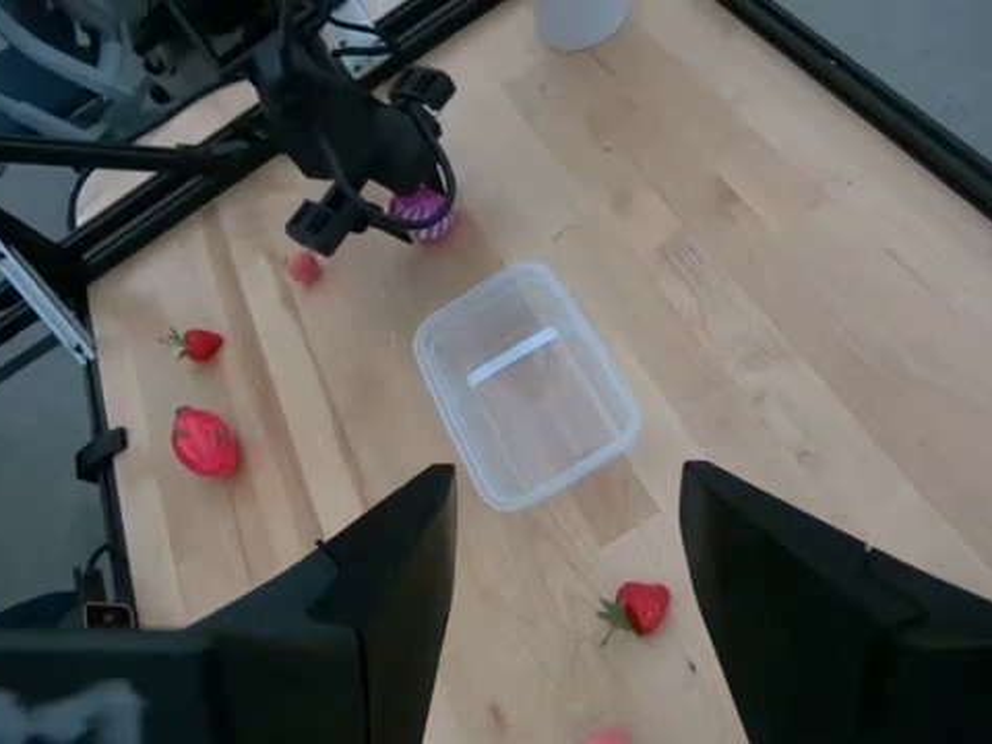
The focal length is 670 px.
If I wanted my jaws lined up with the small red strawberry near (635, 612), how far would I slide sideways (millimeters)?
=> 72 millimeters right to line up with the small red strawberry near (635, 612).
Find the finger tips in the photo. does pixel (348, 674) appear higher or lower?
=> In the photo, pixel (348, 674) appears lower than the finger tips.
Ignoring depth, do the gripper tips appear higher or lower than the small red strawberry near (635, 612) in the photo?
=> The gripper tips are higher in the photo.
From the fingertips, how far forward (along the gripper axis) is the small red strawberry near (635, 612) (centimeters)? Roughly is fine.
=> It's 24 centimeters.
